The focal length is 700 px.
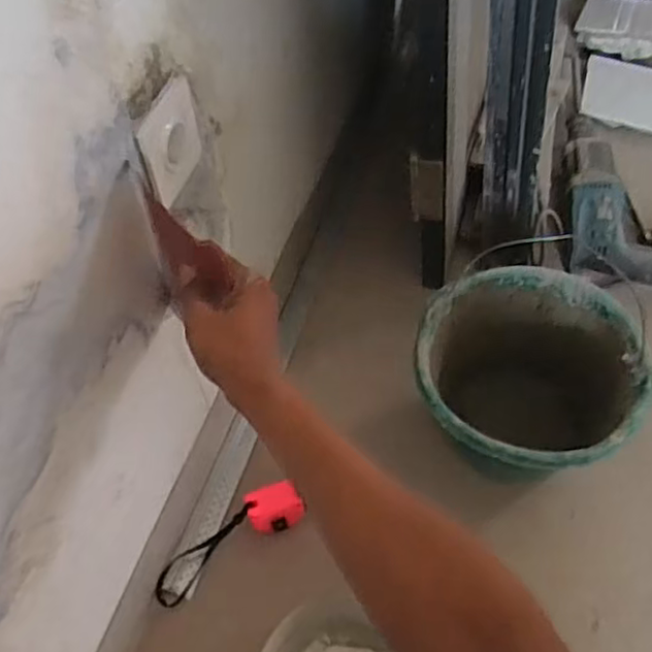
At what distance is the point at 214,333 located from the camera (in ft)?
1.642

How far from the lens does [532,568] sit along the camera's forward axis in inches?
33.26

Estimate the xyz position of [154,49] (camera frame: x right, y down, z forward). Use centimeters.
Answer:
(-13.6, -21.9, 55.1)

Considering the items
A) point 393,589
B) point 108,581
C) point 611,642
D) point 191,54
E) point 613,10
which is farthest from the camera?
point 613,10

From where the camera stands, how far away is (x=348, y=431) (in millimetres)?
1083

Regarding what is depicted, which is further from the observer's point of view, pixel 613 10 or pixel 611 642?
pixel 613 10

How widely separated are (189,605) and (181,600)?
1.1 cm

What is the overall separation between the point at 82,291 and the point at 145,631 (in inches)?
18.26

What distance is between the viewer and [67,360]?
52.8 centimetres

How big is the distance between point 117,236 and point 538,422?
591 millimetres

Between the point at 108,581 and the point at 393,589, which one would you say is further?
the point at 108,581

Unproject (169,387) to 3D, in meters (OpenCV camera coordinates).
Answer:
(-0.161, 0.063, 0.718)

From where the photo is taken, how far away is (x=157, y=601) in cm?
80.8

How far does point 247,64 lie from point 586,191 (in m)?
0.566

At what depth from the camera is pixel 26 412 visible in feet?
1.626

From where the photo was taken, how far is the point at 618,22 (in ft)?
5.164

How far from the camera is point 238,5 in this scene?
1.050 m

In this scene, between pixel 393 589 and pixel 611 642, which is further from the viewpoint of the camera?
pixel 611 642

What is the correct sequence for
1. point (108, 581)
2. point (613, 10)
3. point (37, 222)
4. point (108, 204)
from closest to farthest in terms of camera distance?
point (37, 222)
point (108, 204)
point (108, 581)
point (613, 10)

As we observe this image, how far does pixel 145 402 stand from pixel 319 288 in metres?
0.466

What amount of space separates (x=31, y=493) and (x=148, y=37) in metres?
0.359

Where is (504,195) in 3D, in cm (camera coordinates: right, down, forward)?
(25.6, -18.6, 99.4)

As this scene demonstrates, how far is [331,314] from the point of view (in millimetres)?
1094
